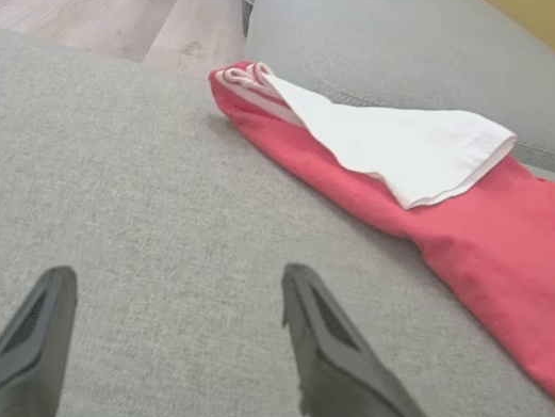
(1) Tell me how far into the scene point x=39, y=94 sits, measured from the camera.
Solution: 30.8 cm.
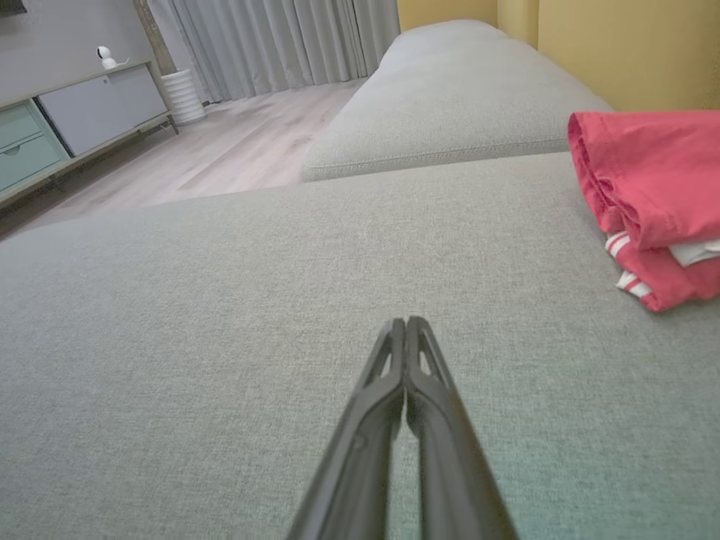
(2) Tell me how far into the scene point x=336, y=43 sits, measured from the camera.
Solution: 334.7 cm.
